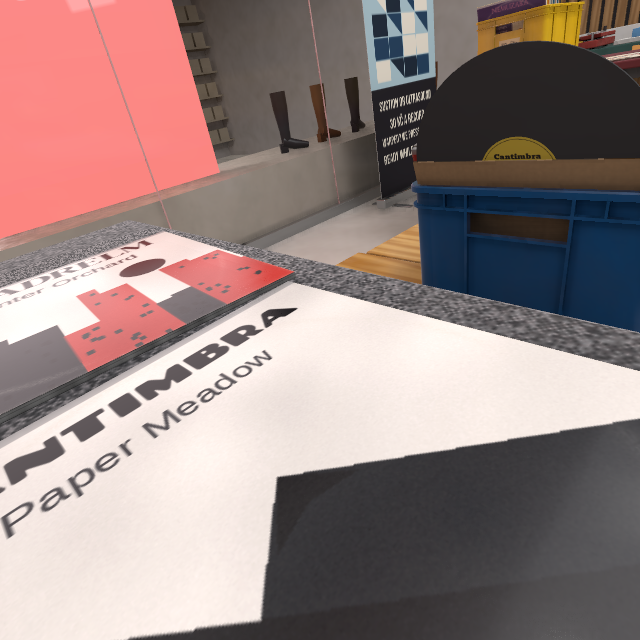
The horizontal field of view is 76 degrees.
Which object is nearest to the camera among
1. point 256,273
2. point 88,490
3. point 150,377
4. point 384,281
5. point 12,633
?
point 12,633

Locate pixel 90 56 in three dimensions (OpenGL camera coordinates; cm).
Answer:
(-127.4, 146.3, -228.7)

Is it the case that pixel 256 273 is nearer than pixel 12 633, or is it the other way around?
pixel 12 633

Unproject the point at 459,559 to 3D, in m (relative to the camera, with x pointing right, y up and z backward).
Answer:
(0.046, -0.078, -0.134)

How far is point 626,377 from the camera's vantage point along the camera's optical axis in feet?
0.628

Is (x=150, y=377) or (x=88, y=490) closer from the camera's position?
(x=88, y=490)

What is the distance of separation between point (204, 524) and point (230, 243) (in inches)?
15.50

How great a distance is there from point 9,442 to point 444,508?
232 mm

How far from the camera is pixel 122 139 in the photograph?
249.7cm

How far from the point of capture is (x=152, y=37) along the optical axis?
2472 mm

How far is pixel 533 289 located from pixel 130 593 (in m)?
0.592

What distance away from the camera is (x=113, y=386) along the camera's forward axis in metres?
0.261

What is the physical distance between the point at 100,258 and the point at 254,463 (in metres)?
0.451

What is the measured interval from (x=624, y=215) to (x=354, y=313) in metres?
0.386

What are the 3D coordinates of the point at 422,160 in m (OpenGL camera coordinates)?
(0.153, 0.237, -0.613)

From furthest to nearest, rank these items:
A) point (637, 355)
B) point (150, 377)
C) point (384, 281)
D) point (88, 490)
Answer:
1. point (384, 281)
2. point (150, 377)
3. point (637, 355)
4. point (88, 490)

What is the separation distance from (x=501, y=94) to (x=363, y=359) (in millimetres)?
416

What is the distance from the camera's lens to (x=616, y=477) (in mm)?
150

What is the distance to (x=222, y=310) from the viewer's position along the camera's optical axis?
338mm

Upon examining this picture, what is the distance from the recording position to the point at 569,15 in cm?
198.4

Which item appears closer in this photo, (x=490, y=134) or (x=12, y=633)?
(x=12, y=633)

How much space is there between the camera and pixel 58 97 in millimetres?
2234

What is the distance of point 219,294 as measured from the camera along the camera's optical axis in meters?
0.360
